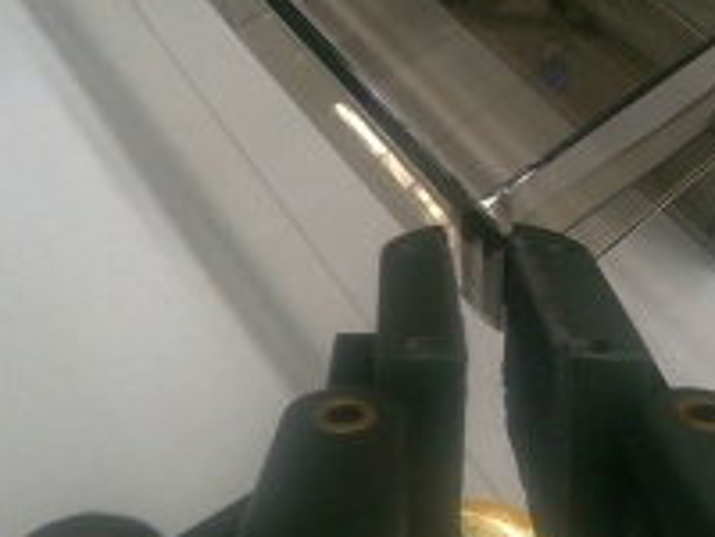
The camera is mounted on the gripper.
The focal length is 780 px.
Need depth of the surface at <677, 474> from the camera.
6 cm

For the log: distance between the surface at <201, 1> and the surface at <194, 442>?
14 cm

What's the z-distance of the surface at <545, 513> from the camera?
8 cm

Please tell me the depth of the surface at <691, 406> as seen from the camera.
7 cm

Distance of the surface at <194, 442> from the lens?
18 cm

